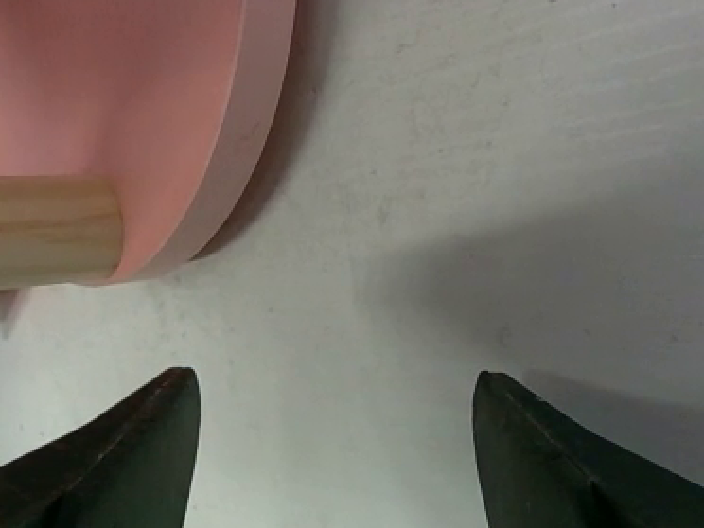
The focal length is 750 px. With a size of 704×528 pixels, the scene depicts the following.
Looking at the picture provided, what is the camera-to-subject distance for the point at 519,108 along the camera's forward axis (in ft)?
0.48

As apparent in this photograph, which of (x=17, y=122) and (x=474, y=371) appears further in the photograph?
(x=17, y=122)

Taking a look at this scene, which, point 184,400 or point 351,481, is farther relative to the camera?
point 351,481

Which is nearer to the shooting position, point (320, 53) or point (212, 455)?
point (320, 53)

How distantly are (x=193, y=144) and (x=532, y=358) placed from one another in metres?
0.09

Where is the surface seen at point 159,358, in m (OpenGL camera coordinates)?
(-0.065, -0.032, -0.251)

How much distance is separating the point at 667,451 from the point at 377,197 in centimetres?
8.1

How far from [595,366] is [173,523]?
8.3 cm

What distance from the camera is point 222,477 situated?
0.763 ft

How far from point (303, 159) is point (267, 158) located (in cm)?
1.4

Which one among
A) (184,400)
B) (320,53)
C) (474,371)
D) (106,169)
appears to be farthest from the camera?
(106,169)

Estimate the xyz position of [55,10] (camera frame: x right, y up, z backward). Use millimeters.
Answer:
(-86, 74, -216)

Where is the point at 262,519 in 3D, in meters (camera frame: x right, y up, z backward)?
(-0.027, -0.076, -0.220)

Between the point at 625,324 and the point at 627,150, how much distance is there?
3.1 centimetres

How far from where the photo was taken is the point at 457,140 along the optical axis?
0.515 feet

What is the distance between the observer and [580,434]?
10.5 cm

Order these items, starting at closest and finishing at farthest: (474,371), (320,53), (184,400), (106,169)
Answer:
(184,400) < (474,371) < (320,53) < (106,169)

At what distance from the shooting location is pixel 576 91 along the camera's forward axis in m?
0.14

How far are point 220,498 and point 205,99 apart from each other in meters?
0.13

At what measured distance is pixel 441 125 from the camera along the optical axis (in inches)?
6.27

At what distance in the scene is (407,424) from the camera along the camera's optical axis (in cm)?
17.5

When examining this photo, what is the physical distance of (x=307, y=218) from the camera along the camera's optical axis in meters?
0.19

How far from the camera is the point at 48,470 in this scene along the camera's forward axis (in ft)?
0.30
